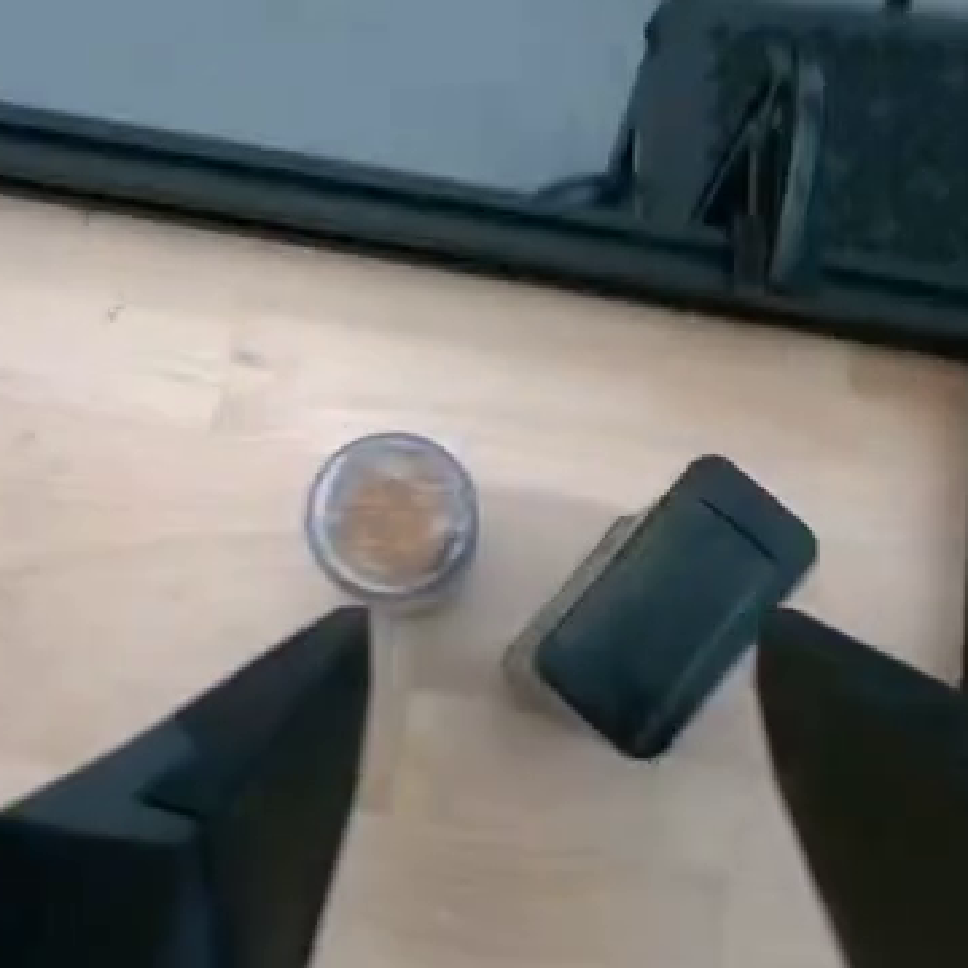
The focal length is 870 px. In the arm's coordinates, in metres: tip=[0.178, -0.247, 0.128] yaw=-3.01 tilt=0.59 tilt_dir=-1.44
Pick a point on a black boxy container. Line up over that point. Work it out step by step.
Black boxy container: pixel (662, 609)
Where the gripper would land: (537, 653)
Error right in the picture ≈ 0.023 m
Error up in the picture ≈ 0.009 m
Picture right, in the arm's axes = (cos(yaw), sin(yaw)) = (cos(-3.01), sin(-3.01)) = (-0.991, -0.131)
Picture up, in the arm's axes = (-sin(yaw), cos(yaw)) = (0.131, -0.991)
Move = error right · picture right + error up · picture up = 0.023 · (-0.991, -0.131) + 0.009 · (0.131, -0.991) = (-0.022, -0.012) m
New position = tip + move = (0.178, -0.247) + (-0.022, -0.012) = (0.156, -0.259) m
Distance to move = √((-0.022)² + (-0.012)²) = 0.025 m
Lined up already (within 0.02 m)? 0.025 ≥ 0.02, so no
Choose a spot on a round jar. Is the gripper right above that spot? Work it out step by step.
Round jar: pixel (393, 512)
Where the gripper would land: (537, 653)
Error right in the picture ≈ -0.030 m
Error up in the picture ≈ 0.032 m
Picture right, in the arm's axes = (cos(yaw), sin(yaw)) = (cos(-3.01), sin(-3.01)) = (-0.991, -0.131)
Picture up, in the arm's axes = (-sin(yaw), cos(yaw)) = (0.131, -0.991)
Move = error right · picture right + error up · picture up = -0.030 · (-0.991, -0.131) + 0.032 · (0.131, -0.991) = (0.034, -0.028) m
New position = tip + move = (0.178, -0.247) + (0.034, -0.028) = (0.212, -0.275) m
Distance to move = √(0.034² + (-0.028)²) = 0.044 m
Lined up (within 0.02 m)? 0.044 ≥ 0.02, so no
